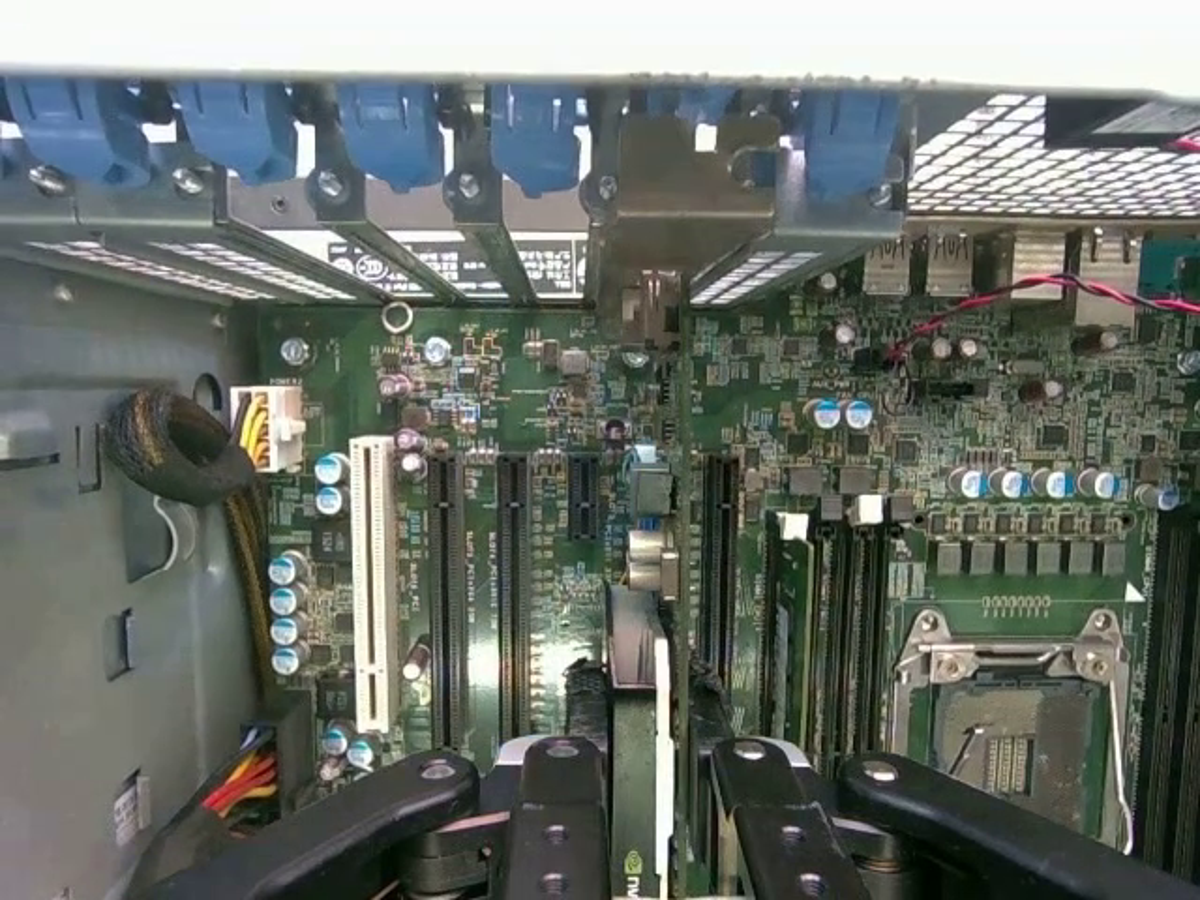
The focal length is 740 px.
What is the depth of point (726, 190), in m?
0.11
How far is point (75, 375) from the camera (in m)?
0.15
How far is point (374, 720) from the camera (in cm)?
21.4
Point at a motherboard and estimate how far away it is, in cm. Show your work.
Pixel: (923, 542)
Opposite edges: (273, 500), (1153, 573)
Span in pixels = sqrt((1153 - 273)^2 + (573 - 500)^2) = 883 px
True span ≈ 27.3 cm
Distance = focal length * true span / span in pixels = 740 * 27.3 / 883 = 22.9 cm
